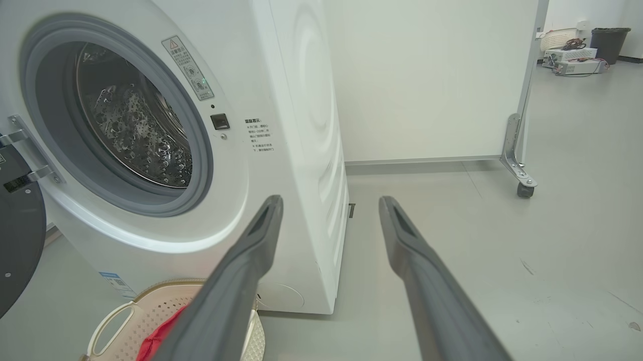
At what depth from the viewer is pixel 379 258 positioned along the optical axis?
66.9 centimetres

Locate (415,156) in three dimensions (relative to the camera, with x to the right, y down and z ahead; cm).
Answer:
(36.5, -15.4, 91.2)

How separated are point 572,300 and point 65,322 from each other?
49.13 inches

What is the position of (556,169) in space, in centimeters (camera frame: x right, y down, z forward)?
(86.7, -10.2, 84.5)

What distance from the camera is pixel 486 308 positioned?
0.502m

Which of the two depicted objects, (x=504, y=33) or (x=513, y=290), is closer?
(x=513, y=290)

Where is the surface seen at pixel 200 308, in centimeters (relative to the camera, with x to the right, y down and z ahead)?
(-2.9, 2.8, 6.1)

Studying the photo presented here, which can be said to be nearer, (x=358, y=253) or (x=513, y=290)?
(x=513, y=290)

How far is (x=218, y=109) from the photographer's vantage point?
0.320 meters

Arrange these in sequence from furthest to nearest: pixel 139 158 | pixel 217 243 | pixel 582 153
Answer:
pixel 582 153, pixel 139 158, pixel 217 243

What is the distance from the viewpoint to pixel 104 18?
282mm

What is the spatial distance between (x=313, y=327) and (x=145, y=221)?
1.345 ft

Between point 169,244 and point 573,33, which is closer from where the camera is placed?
point 169,244

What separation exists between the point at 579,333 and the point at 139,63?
845mm

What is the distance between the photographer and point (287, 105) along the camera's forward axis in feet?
1.023

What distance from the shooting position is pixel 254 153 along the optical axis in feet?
1.070

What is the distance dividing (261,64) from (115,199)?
0.400m

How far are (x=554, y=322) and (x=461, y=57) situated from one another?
0.718 meters

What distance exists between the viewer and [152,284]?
0.567 meters

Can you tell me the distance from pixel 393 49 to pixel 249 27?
62.8cm

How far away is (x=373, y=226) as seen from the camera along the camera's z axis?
775 mm

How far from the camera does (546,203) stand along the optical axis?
2.361 feet

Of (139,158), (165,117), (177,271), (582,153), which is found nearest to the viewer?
(177,271)
